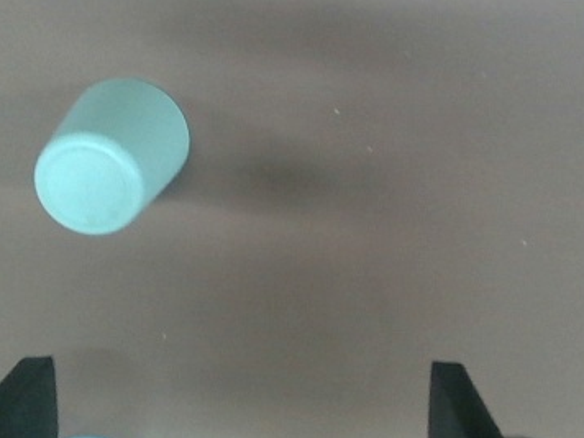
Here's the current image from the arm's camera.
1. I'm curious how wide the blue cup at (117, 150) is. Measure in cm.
6.7 centimeters.
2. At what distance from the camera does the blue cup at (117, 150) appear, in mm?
314 millimeters.
